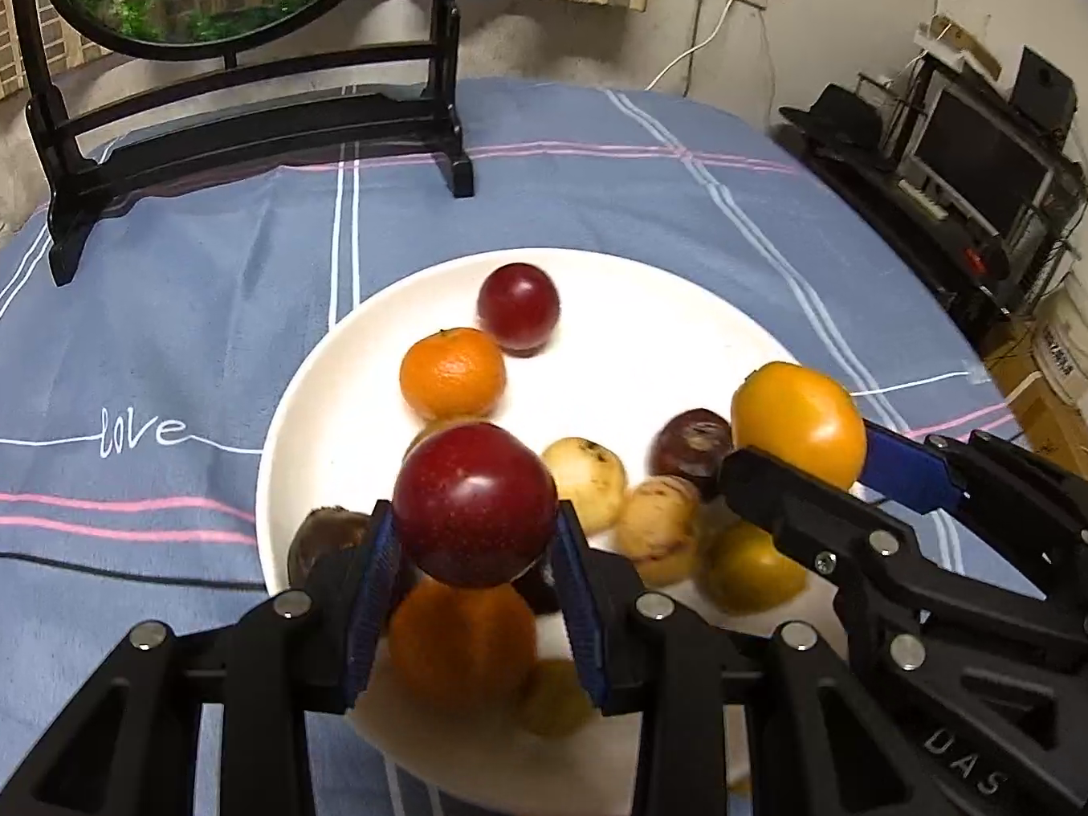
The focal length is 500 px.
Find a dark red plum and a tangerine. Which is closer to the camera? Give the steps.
Dark red plum: at (473, 503), depth ≈ 9.7 cm
Tangerine: at (453, 373), depth ≈ 19.1 cm
Comparison: 9.7 < 19.1
Answer: dark red plum
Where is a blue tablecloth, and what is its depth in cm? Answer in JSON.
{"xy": [149, 327], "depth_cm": 24.9}
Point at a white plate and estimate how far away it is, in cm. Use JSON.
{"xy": [640, 367], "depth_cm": 24.4}
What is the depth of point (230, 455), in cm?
20.5
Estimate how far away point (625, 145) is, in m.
0.41
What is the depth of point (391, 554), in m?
0.10
